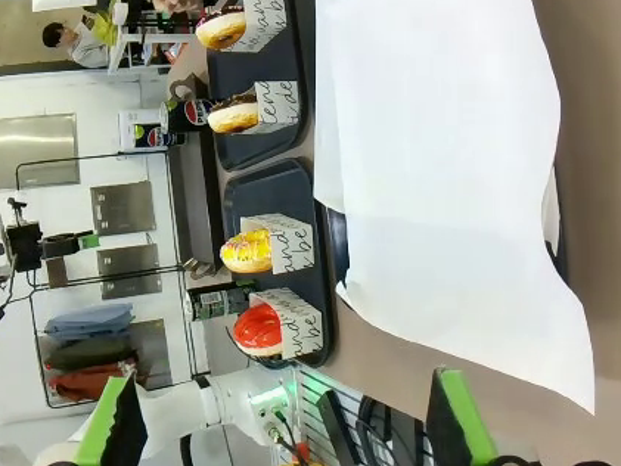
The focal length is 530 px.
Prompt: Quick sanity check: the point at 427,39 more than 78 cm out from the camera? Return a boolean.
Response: false

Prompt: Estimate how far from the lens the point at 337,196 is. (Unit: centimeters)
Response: approximately 54.1 cm

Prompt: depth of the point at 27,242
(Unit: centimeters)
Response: approximately 87.1 cm

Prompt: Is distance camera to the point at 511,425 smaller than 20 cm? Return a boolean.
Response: false

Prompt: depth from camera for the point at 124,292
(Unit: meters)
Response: approximately 2.705 m

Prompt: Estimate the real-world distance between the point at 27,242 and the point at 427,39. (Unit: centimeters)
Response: approximately 78.4 cm

